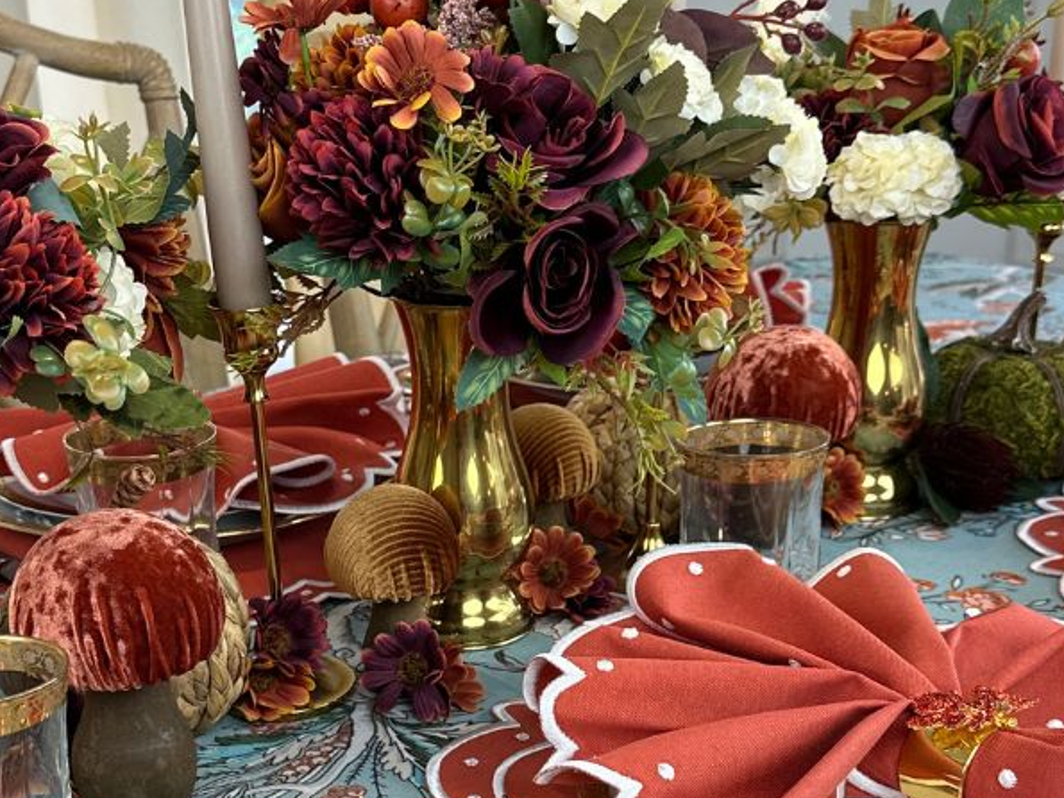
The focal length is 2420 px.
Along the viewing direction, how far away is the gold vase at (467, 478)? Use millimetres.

1395 millimetres from the camera.

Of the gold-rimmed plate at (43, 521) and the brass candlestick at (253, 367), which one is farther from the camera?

The gold-rimmed plate is farther.

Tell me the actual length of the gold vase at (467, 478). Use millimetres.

Around 200 millimetres long.

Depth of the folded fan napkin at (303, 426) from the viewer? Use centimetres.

It's about 171.4 centimetres away.

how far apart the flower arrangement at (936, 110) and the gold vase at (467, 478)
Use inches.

Close to 16.8 inches.

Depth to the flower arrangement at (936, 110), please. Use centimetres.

The depth is 156.6 centimetres.

